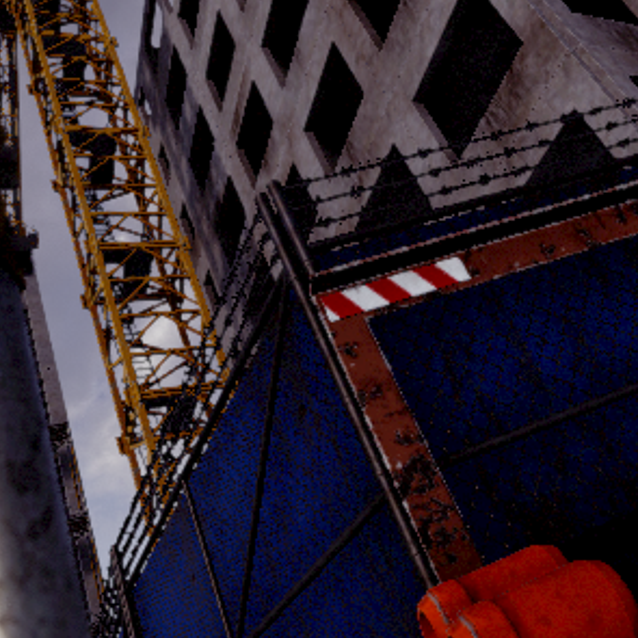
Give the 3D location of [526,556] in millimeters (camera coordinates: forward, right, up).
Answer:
(1798, 573, -651)

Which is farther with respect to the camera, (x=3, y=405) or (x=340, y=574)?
(x=340, y=574)

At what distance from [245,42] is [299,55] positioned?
4240 mm

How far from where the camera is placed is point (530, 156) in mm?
12275

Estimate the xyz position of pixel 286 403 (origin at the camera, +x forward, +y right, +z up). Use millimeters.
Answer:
(3302, -128, -405)

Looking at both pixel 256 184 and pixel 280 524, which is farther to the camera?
pixel 256 184

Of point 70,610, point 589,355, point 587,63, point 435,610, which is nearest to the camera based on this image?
point 70,610

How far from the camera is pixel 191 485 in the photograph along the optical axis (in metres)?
4.53

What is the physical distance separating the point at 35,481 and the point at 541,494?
243cm

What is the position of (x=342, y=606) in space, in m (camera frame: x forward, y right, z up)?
(2.93, 0.12, -1.24)

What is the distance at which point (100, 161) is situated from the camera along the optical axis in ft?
80.3

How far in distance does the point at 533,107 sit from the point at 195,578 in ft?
34.3

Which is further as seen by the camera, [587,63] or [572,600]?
[587,63]

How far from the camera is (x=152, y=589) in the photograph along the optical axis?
531cm

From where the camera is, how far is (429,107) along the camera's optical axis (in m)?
16.5

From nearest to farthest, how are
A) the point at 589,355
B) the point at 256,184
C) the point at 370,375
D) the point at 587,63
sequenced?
the point at 370,375 → the point at 589,355 → the point at 587,63 → the point at 256,184

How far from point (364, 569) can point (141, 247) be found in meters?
18.9

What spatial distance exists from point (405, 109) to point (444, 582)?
15.0 meters

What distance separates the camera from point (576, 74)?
11.2 meters

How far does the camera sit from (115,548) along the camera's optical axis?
5.98m

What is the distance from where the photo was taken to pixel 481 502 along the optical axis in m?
2.48

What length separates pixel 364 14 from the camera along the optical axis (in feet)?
57.3

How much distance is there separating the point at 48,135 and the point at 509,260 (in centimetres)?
2584
